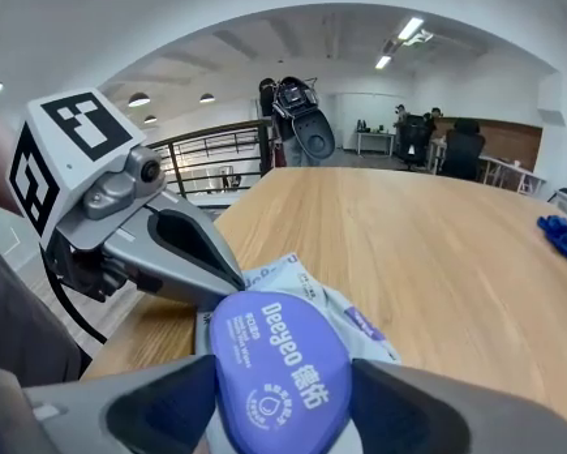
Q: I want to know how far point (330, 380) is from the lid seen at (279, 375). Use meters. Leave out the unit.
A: 0.025
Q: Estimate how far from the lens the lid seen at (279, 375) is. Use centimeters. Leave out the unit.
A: 7.8
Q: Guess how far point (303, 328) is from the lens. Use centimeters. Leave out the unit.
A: 9.7
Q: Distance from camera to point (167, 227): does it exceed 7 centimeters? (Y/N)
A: Y
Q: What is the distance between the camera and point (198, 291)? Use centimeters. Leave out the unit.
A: 12.7
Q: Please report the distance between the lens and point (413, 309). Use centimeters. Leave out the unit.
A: 13.8
